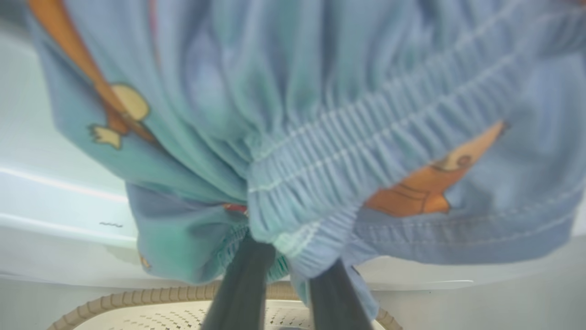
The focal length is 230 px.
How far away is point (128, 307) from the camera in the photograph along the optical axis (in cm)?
15.4

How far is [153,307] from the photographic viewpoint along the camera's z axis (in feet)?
0.53

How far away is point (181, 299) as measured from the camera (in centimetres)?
16.3

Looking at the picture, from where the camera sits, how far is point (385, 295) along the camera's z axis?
1.024 feet

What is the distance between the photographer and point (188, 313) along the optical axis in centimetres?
18.1

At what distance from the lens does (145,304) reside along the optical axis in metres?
0.16
